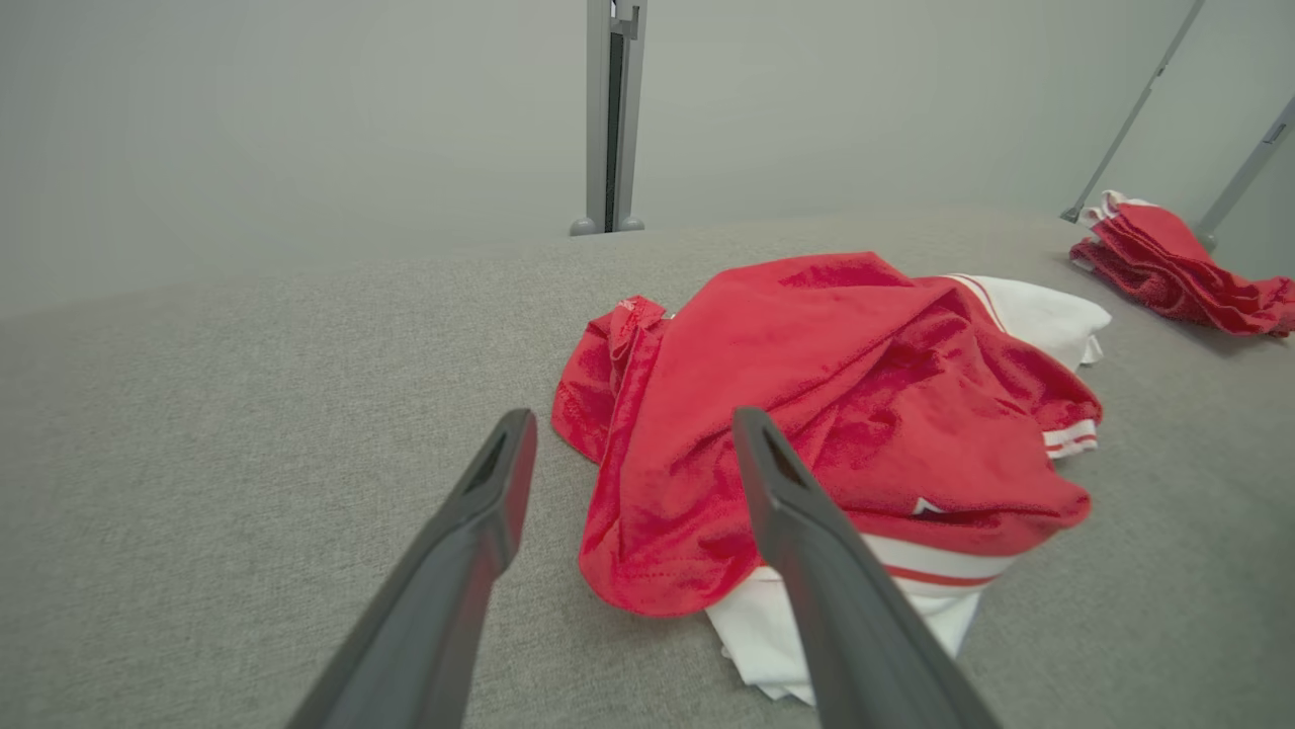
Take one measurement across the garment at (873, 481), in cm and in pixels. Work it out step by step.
Actual size ≈ 20.3 cm
Edge pixels: (568, 443), (1090, 509)
Apparent size = √((1090 − 568)² + (509 − 443)²) = 526 px
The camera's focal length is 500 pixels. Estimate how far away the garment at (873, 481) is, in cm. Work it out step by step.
Depth = focal length × actual size ÷ apparent size = 500 × 20.3 ÷ 526 = 19.3 cm
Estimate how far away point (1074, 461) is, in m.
0.25
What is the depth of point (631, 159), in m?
0.71
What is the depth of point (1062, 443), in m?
0.24
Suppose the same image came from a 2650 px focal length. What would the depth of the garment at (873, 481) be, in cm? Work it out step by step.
Depth = focal length × actual size ÷ apparent size = 2650 × 20.3 ÷ 526 = 102.3 cm
